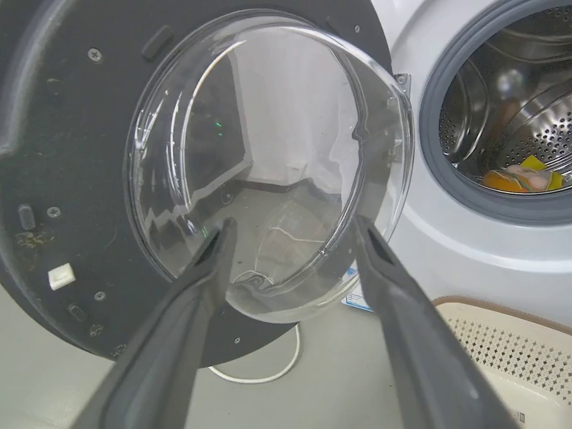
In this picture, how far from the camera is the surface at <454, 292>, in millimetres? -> 554 mm.
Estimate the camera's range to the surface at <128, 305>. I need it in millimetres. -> 251 mm.
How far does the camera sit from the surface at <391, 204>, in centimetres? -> 33.4 cm.
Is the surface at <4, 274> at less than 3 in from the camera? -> No.
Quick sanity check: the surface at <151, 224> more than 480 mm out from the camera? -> No.
